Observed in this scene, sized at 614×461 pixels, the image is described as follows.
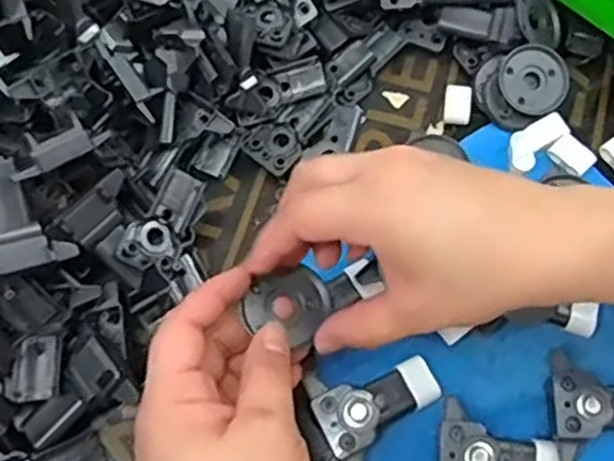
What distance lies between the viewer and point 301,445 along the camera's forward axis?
0.284 metres

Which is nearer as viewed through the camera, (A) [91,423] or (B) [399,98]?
(A) [91,423]

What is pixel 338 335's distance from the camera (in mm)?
317

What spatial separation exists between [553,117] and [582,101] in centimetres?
3.7

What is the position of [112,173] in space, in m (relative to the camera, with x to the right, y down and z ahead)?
(-0.106, -0.031, 0.403)

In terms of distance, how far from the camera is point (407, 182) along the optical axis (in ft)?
0.909

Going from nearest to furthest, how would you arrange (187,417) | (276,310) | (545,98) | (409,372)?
(187,417), (276,310), (409,372), (545,98)

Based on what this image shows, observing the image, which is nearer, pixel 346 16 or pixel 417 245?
pixel 417 245

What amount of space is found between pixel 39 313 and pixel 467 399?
0.765 feet

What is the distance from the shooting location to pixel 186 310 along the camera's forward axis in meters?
0.305

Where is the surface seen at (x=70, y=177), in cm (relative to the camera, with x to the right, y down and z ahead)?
(-12.6, -2.9, 39.5)

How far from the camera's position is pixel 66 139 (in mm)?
379

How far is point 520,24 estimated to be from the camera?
0.431 m

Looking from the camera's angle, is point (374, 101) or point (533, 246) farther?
point (374, 101)

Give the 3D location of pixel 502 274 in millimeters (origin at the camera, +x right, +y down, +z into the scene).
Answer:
(77, 17, 278)

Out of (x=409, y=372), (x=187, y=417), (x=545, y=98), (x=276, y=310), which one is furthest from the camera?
(x=545, y=98)

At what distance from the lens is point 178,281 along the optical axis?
42.0cm

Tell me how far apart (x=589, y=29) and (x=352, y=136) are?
0.558 feet

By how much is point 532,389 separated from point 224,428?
7.37 inches

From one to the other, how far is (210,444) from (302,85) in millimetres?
240

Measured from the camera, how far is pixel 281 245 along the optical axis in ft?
1.002

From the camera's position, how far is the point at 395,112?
0.455m

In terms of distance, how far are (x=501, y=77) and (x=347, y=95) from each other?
98 mm
